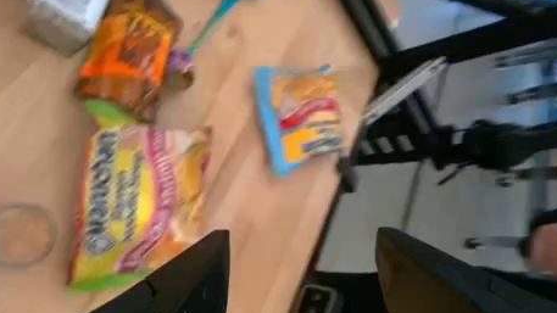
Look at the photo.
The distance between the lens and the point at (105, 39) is 316 mm.
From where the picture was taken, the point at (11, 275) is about 261 mm away.
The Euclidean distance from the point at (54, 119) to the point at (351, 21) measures 489 mm.
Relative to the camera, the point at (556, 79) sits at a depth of 4048 mm.
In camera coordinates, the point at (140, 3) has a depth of 345 mm.
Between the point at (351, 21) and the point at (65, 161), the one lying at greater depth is the point at (351, 21).
